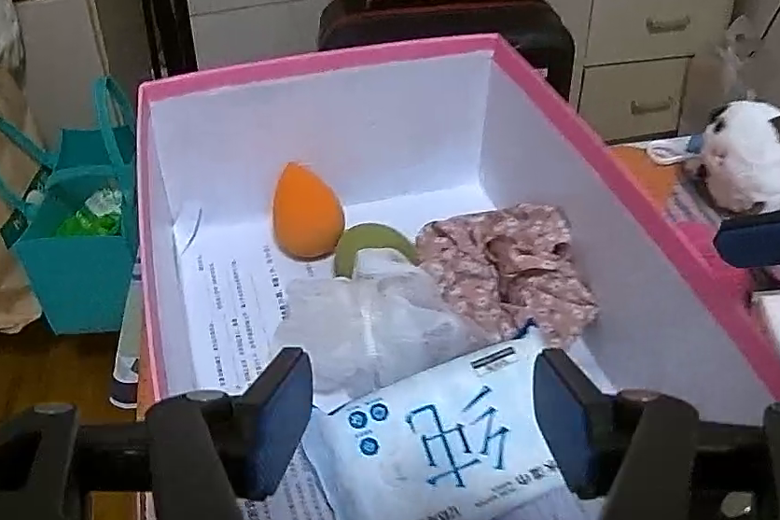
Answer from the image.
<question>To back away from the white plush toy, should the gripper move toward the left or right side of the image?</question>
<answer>left</answer>
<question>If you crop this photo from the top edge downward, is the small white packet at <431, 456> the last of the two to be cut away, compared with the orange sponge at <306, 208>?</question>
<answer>yes</answer>
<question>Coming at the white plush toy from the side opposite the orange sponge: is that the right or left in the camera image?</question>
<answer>right</answer>
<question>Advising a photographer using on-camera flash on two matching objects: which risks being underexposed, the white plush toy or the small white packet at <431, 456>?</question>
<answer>the white plush toy</answer>
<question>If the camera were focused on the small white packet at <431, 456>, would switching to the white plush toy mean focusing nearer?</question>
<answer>no</answer>
